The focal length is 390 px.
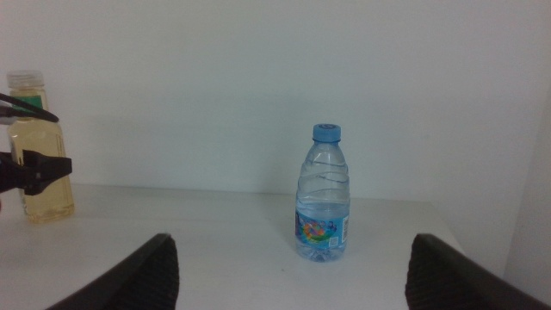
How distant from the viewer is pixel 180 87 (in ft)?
2.080

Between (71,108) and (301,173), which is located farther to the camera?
(71,108)

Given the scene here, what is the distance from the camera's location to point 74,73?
64.2 cm

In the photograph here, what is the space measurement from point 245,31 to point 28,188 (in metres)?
0.364

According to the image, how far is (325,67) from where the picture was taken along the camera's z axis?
604mm

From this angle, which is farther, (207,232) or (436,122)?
(436,122)

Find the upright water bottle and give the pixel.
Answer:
[325, 194]

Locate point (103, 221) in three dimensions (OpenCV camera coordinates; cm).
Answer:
(-24.9, 9.6, 56.8)

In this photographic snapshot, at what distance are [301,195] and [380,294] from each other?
141 millimetres

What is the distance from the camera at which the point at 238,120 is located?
64.4 centimetres

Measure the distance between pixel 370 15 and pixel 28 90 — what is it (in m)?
0.476

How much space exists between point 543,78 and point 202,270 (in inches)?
21.99

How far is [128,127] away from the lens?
66.5cm

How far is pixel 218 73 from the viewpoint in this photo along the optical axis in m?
0.621

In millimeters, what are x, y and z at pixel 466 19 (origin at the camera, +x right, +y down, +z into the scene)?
(274, -196, 564)

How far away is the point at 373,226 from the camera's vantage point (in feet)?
1.898

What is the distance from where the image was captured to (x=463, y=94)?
1.966 ft
